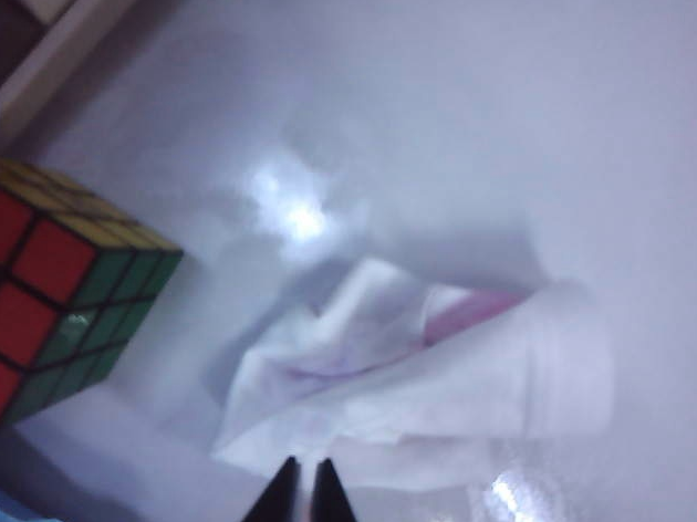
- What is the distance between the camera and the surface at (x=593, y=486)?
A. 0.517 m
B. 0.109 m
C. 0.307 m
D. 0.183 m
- D. 0.183 m
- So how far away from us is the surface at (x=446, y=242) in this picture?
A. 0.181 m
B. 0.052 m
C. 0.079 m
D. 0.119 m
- A. 0.181 m
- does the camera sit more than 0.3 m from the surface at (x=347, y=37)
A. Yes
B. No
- B. No
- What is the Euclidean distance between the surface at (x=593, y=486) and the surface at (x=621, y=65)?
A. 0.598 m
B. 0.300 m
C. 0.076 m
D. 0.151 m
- D. 0.151 m
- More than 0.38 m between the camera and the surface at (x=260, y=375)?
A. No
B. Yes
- A. No
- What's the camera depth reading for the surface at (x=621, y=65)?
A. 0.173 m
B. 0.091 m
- A. 0.173 m
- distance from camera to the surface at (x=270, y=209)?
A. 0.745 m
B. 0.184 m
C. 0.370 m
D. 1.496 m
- B. 0.184 m
